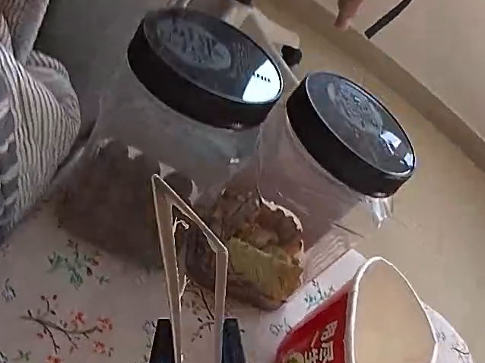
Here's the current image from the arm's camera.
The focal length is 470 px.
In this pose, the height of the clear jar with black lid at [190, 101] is 15 cm.
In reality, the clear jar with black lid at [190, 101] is 9 cm wide.
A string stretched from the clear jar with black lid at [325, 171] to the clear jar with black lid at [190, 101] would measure 9 cm.
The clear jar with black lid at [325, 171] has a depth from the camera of 26 cm.
